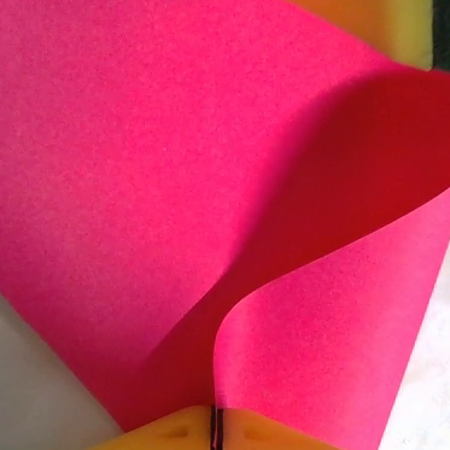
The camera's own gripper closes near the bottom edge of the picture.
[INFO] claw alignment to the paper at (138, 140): left by 1.3 cm, up by 5.6 cm
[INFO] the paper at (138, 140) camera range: 7.6 cm
